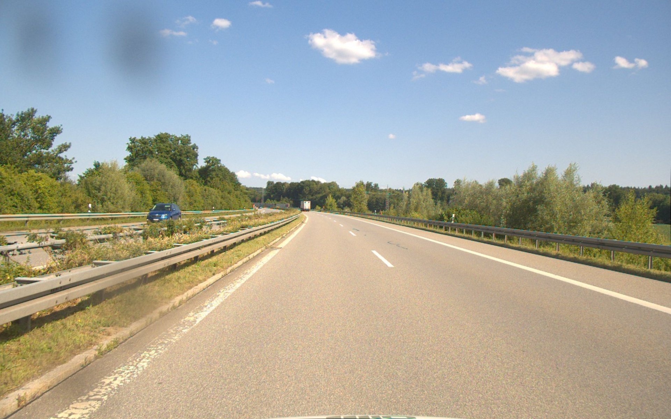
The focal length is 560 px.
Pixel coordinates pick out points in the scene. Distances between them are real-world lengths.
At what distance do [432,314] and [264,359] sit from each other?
3.49 m

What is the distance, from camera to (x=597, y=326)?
7.52 m

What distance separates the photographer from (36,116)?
199ft

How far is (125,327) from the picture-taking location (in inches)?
268

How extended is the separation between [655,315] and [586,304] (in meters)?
1.14

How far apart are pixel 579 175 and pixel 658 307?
28.1 metres

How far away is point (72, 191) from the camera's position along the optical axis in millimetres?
47768

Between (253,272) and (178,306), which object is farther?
(253,272)

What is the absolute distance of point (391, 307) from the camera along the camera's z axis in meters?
8.85

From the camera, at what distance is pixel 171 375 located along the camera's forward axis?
520 cm

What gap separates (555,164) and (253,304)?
3655 cm

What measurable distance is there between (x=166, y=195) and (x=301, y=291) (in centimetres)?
6058

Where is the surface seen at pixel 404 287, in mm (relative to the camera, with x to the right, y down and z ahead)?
(1244, 1537, 11115)

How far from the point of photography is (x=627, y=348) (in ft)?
20.7

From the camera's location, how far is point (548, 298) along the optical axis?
995 cm

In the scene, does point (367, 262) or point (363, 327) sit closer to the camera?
point (363, 327)

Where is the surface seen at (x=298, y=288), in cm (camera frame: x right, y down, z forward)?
(-81, 152, 1083)

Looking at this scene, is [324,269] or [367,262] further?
[367,262]

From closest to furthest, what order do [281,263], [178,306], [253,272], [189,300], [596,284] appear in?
[178,306], [189,300], [596,284], [253,272], [281,263]

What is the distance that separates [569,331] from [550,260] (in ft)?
34.3

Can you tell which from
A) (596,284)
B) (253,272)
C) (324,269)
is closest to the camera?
(596,284)

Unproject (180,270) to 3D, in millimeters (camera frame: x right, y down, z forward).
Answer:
(-3428, 1321, 12075)

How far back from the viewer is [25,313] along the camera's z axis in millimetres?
5261
